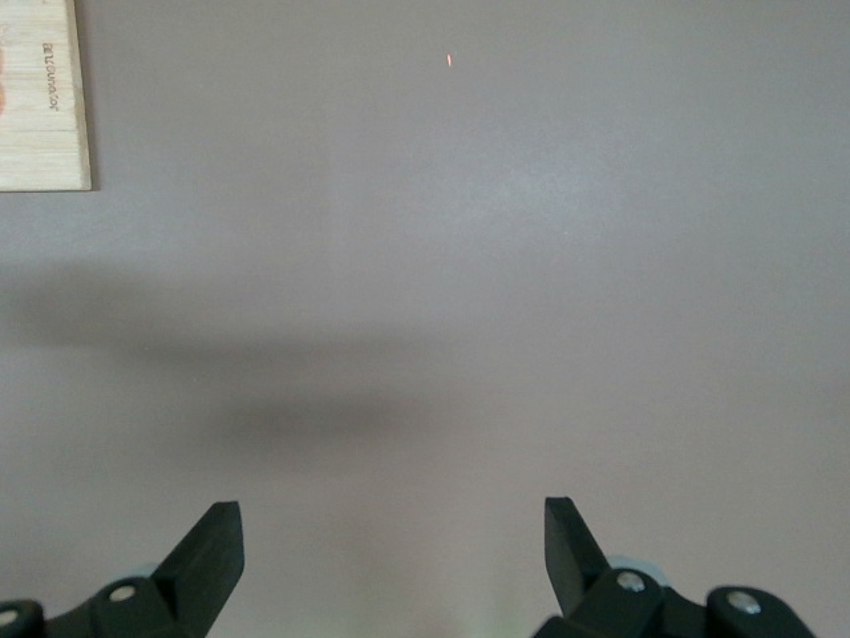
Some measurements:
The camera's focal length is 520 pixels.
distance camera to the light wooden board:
57.6 cm
